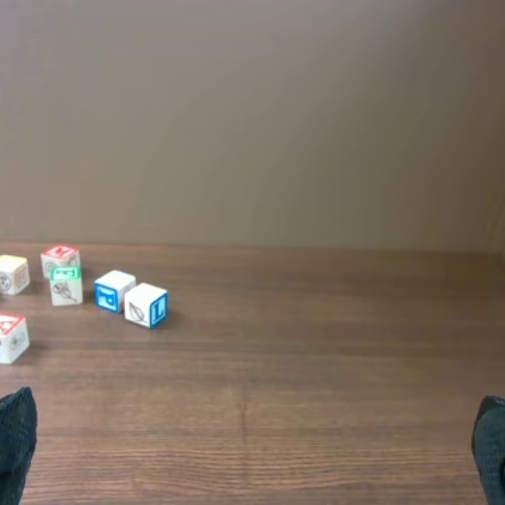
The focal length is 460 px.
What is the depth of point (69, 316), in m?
0.450
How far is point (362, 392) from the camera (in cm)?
38.6
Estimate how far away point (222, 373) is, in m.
0.392
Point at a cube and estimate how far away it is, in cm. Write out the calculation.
Location: (2, 331)
Opposite edges: (1, 313), (1, 362)
Size in the image = 362 - 313 = 49 px
True size ~ 4.1 cm
Distance from the camera = focal length * true size / size in the image = 460 * 4.1 / 49 = 38.5 cm
